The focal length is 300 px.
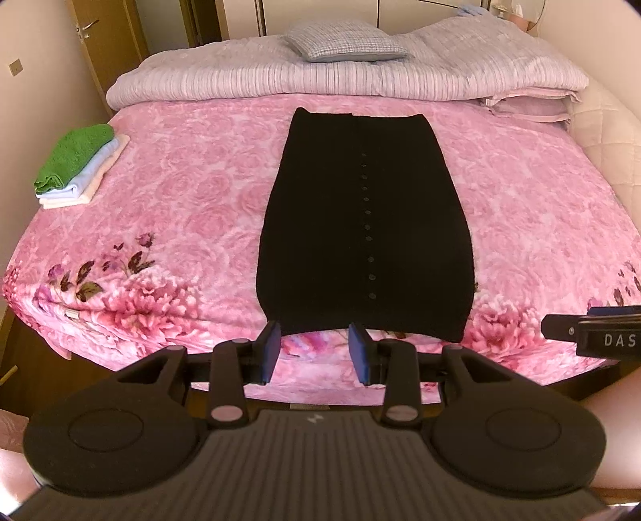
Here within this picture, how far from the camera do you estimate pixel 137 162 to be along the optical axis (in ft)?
2.54

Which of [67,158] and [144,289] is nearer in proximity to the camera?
[144,289]

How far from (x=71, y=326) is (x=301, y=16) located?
7.831ft

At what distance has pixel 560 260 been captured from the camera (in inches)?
20.14

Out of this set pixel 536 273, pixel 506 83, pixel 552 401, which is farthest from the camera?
pixel 506 83

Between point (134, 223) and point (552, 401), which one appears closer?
point (552, 401)

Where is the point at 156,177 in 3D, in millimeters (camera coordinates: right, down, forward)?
(-433, -214, 720)

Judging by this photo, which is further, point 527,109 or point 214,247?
point 527,109

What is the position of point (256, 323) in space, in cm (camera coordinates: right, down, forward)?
(-9.5, 11.1, 47.6)

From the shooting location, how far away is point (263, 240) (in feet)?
1.85

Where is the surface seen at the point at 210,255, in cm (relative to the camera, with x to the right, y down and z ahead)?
(-20.1, 0.0, 55.6)

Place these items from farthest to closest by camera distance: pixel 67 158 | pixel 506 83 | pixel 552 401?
pixel 506 83 > pixel 67 158 > pixel 552 401

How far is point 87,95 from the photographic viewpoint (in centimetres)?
149.7

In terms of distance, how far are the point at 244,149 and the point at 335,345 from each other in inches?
22.97

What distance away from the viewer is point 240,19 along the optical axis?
1.72 metres

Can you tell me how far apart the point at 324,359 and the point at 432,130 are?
71.2 cm

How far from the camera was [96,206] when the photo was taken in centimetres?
66.0

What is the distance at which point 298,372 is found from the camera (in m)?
0.49

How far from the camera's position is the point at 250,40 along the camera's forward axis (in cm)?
114.9

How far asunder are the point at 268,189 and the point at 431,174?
15.36 inches

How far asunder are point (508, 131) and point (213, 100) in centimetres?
107.9

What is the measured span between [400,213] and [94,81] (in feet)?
7.91

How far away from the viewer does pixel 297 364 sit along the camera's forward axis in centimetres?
47.9
